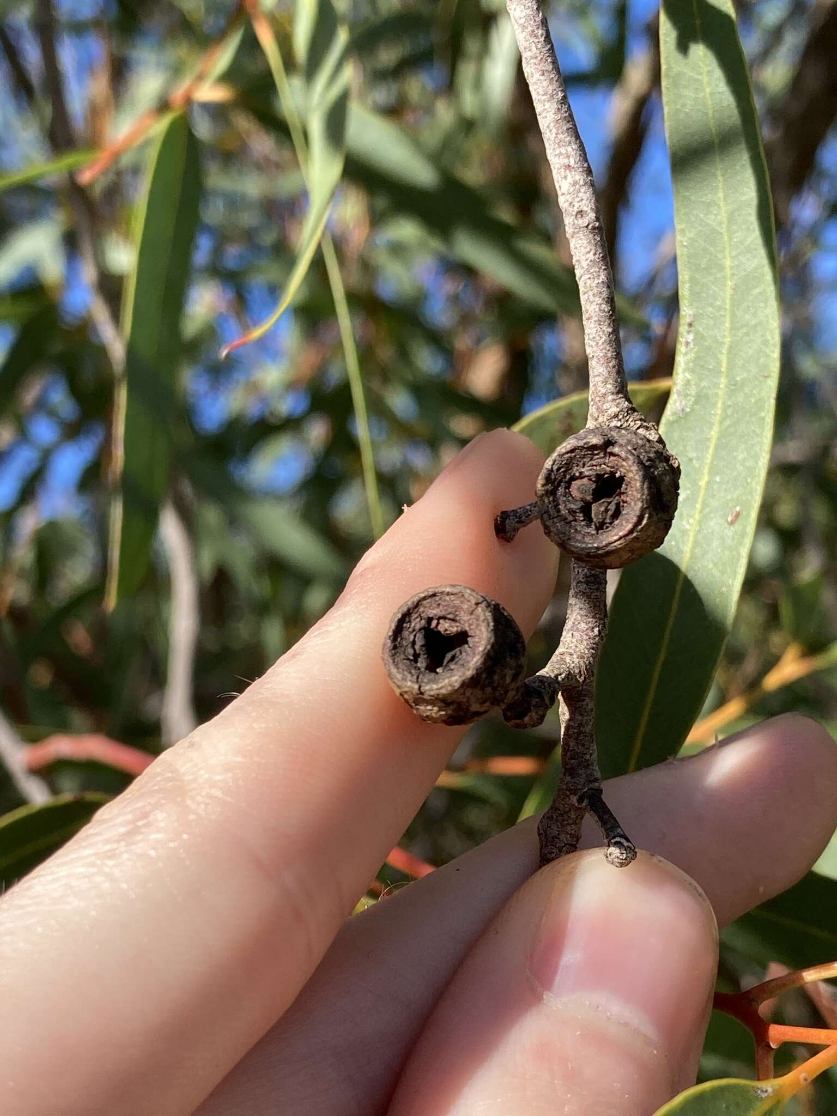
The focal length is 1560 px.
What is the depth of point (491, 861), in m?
0.170
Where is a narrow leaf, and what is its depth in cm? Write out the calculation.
Position in the image: (153, 349)
Edge pixels: (123, 596), (180, 114)
Size in pixels = sqrt((180 - 123)^2 + (596 - 114)^2) = 485 px
True size: about 6.8 cm
Depth = focal length * true size / size in pixels = 1560 * 6.8 / 485 = 21.9 cm
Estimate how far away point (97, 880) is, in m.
0.140
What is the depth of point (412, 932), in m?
0.170
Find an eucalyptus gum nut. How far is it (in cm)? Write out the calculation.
Position in the image: (608, 496)
Edge pixels: (547, 537), (671, 454)
Size in pixels = sqrt((671 - 547)^2 + (537 - 454)^2) = 149 px
True size: about 1.2 cm
Depth = focal length * true size / size in pixels = 1560 * 1.2 / 149 = 12.6 cm
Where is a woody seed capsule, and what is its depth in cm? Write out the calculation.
Position in the image: (453, 654)
Edge pixels: (389, 628), (521, 682)
Size in pixels = sqrt((521 - 389)^2 + (682 - 628)^2) = 143 px
True size: about 1.2 cm
Depth = focal length * true size / size in pixels = 1560 * 1.2 / 143 = 13.1 cm
